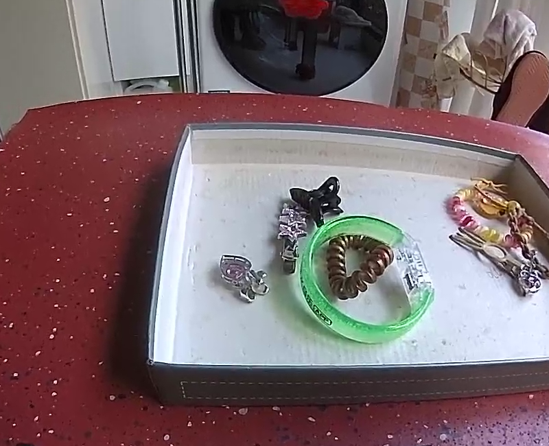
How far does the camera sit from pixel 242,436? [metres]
The camera is 0.166 metres from pixel 242,436.
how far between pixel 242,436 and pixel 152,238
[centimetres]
Roughly 14.2 centimetres in a straight line.
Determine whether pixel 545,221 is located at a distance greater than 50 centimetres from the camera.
No
